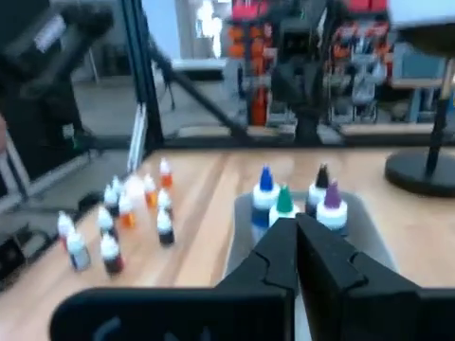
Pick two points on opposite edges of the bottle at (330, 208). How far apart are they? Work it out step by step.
Actual size ≈ 2.7 cm
Edge pixels: (317, 208), (347, 208)
Apparent size = 347 − 317 = 30 px
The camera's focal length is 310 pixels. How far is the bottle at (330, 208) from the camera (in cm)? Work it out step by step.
Depth = focal length × actual size ÷ apparent size = 310 × 2.7 ÷ 30 = 27.9 cm
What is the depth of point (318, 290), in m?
0.076
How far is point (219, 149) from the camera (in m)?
0.713
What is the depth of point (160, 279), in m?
0.337
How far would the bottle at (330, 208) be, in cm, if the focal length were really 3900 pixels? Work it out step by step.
Depth = focal length × actual size ÷ apparent size = 3900 × 2.7 ÷ 30 = 351.0 cm
